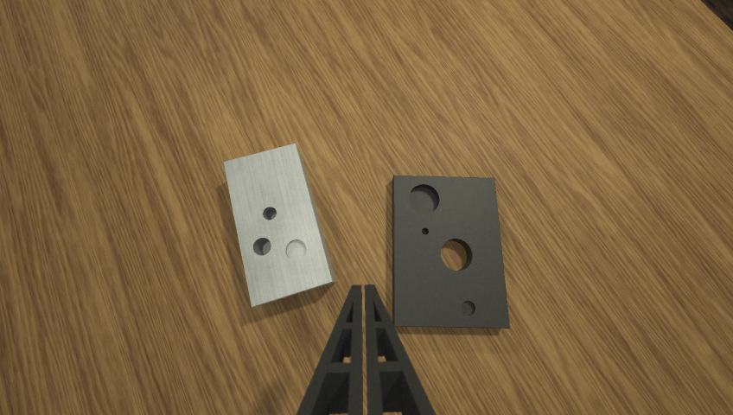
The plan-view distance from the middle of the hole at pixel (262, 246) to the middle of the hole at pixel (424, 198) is 127 mm.
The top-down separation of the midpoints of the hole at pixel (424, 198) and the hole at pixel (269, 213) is 119 mm.
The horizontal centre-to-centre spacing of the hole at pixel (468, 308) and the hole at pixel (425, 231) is 64 mm.
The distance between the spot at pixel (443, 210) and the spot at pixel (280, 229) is 126 mm.
